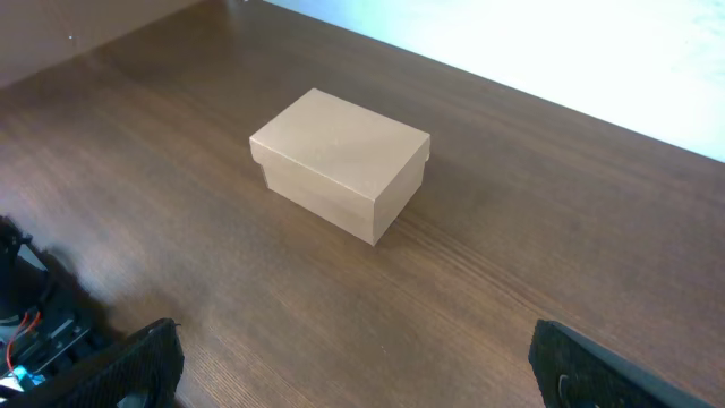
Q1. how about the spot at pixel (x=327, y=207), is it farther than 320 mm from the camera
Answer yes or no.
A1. yes

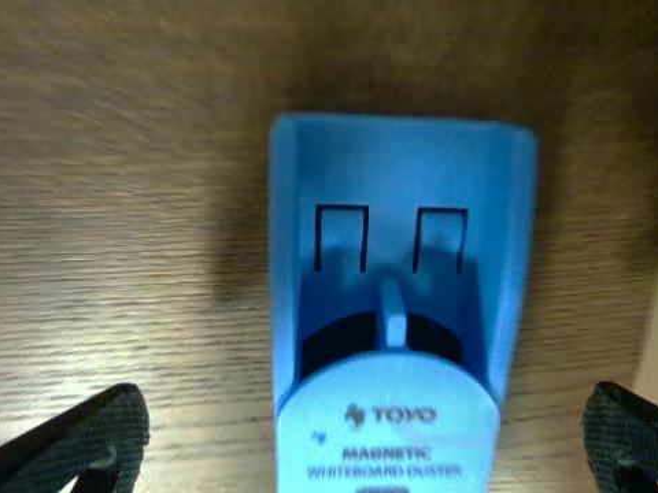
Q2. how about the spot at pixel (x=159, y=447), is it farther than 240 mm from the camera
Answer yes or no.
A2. no

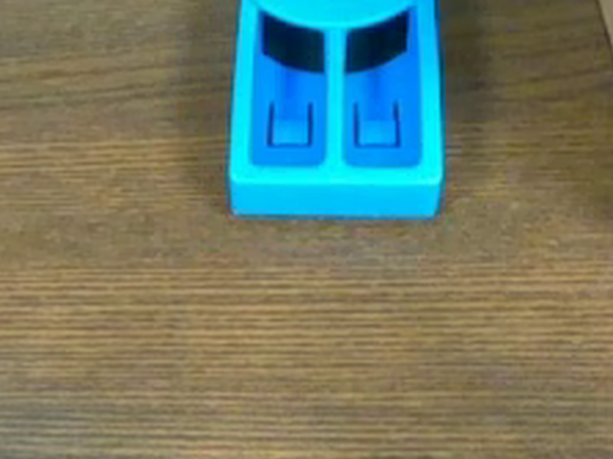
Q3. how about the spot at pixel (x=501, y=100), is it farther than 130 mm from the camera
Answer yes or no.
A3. yes

